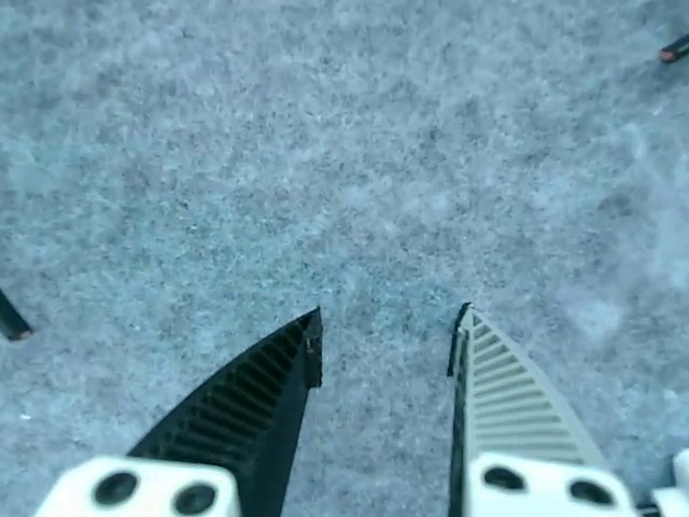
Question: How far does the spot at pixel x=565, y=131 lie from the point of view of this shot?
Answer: 4 inches

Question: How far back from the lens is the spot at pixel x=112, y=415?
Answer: 6 inches

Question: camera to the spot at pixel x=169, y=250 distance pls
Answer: 5 inches

